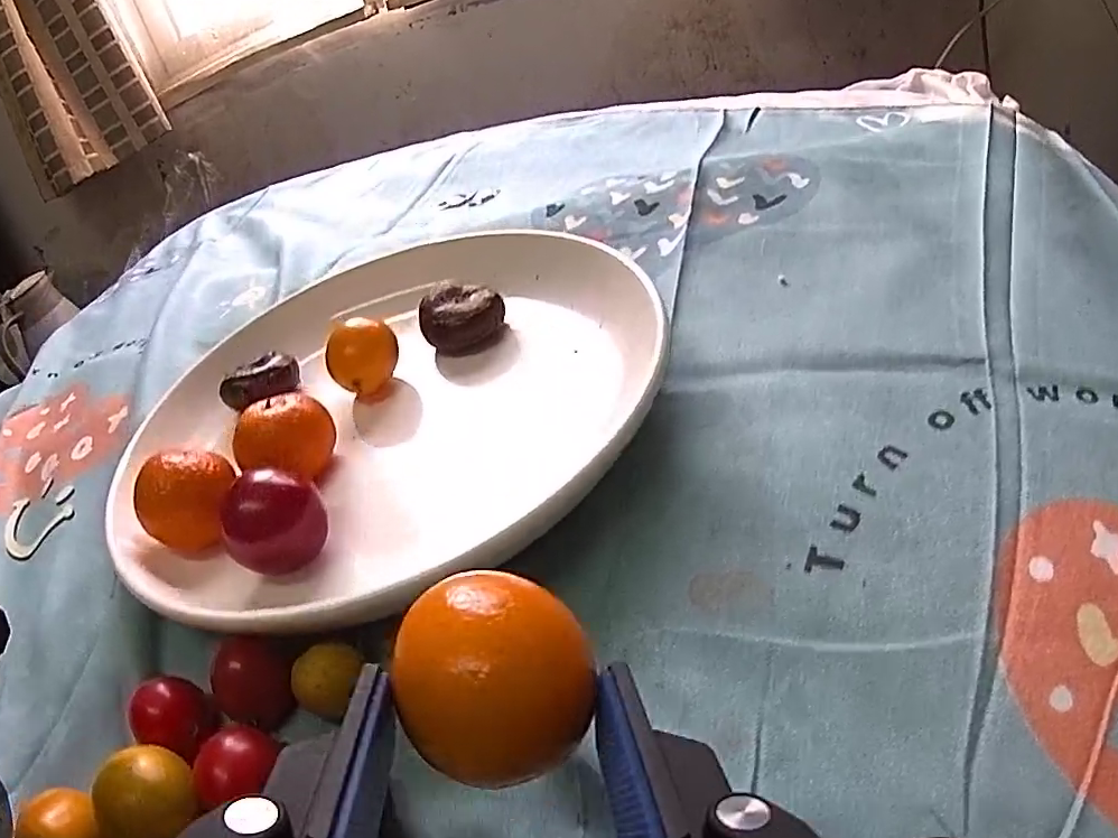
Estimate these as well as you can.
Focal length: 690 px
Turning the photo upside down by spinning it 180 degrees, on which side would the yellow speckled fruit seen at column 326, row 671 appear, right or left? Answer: Right.
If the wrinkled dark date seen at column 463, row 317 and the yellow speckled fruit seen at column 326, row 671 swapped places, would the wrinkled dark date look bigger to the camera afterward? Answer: Yes.
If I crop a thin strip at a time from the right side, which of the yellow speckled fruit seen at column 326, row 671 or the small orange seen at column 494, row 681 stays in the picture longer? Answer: The yellow speckled fruit.
